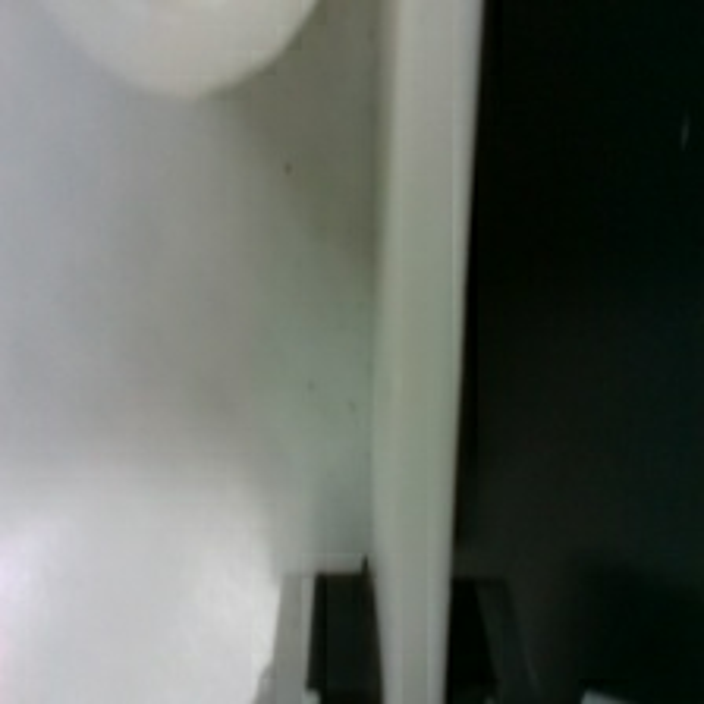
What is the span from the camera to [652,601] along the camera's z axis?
10.1cm

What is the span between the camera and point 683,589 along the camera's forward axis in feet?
0.33

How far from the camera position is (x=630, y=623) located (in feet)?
0.34

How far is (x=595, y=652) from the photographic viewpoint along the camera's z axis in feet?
0.34
